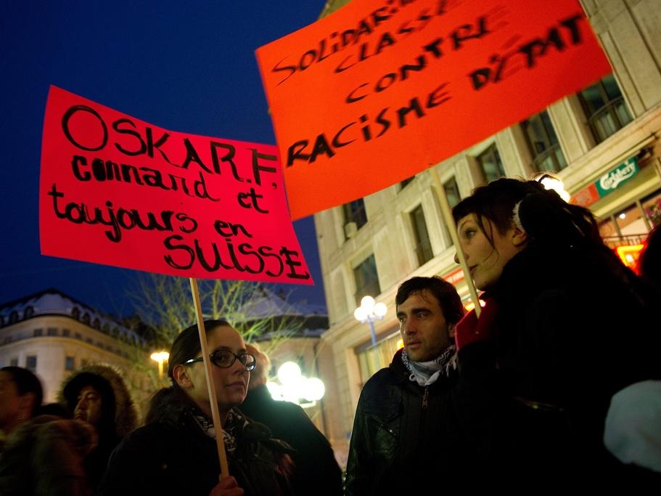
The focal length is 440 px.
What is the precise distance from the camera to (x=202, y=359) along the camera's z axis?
7.52 feet

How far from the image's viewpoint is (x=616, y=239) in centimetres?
862

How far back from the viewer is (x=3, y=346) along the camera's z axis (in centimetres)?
5423

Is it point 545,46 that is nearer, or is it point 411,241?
point 545,46

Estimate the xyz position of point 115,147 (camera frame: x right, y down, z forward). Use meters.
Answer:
(-1.33, -0.62, 2.73)

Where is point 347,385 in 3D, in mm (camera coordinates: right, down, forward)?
(709, 5548, 17787)

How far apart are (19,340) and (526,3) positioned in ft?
212

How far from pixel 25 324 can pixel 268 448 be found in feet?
208

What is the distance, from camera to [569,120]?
10056mm

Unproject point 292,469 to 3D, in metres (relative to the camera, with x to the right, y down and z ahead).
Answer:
(-0.21, 1.20, 2.39)

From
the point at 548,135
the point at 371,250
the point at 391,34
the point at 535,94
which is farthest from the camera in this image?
the point at 371,250

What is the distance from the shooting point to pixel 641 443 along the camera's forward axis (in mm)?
748

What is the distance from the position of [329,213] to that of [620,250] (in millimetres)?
14358

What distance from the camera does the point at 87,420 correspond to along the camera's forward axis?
3378mm

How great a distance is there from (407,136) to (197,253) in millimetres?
1381

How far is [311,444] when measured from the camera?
8.62ft

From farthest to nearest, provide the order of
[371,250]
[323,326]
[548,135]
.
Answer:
[323,326], [371,250], [548,135]

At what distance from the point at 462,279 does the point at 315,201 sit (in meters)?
9.90

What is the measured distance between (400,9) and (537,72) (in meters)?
1.01

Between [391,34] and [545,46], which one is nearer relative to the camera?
[545,46]

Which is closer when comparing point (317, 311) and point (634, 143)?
point (634, 143)

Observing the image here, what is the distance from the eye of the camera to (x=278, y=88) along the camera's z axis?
297 centimetres

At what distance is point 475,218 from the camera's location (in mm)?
1750
